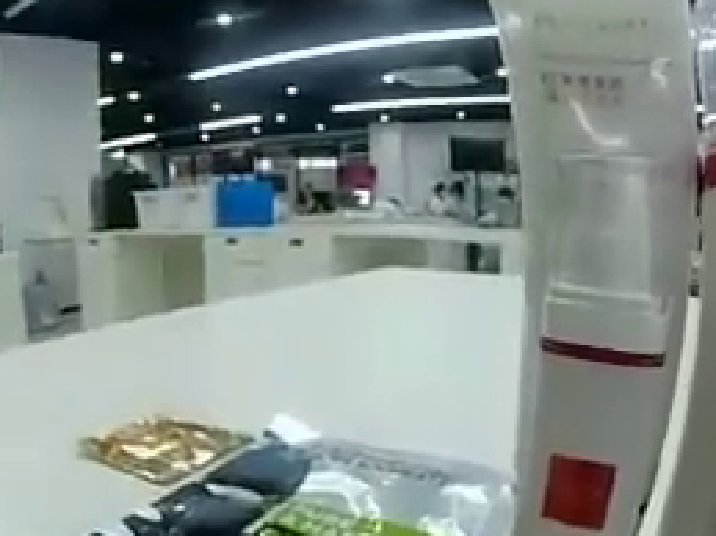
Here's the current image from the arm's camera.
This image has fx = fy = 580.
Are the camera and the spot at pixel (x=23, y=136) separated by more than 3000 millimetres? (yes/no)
Yes.
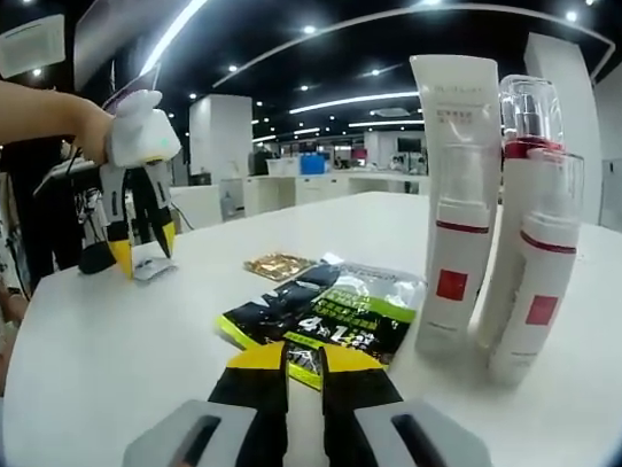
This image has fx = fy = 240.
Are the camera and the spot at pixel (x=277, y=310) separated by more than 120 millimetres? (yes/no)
Yes.
